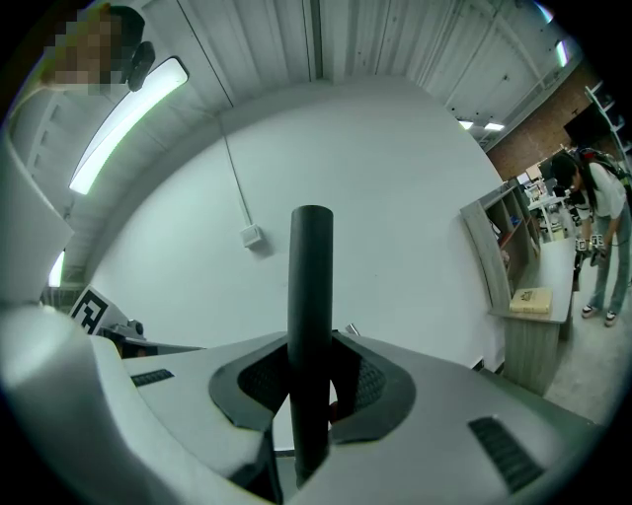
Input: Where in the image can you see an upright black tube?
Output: (309, 325)
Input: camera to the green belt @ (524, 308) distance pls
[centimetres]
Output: not found
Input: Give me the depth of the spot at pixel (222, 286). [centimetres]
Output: 64.6 cm
